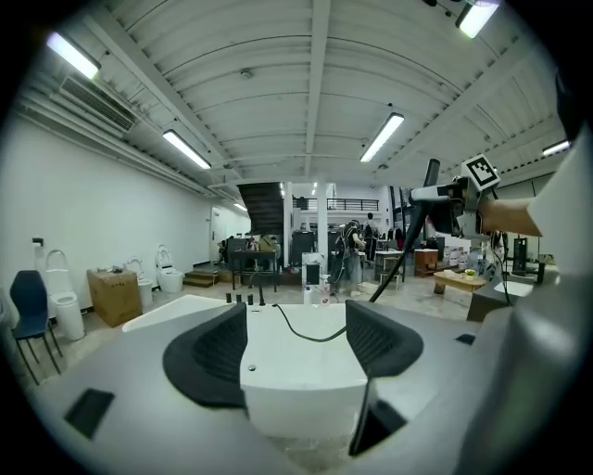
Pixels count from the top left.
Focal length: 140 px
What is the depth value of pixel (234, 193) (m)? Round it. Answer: 4.47
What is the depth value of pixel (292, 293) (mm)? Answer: 2738
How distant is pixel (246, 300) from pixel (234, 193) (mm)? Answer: 3617
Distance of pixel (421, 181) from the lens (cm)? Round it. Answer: 329
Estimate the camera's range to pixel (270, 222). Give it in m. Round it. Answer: 5.02
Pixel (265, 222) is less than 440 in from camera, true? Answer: yes
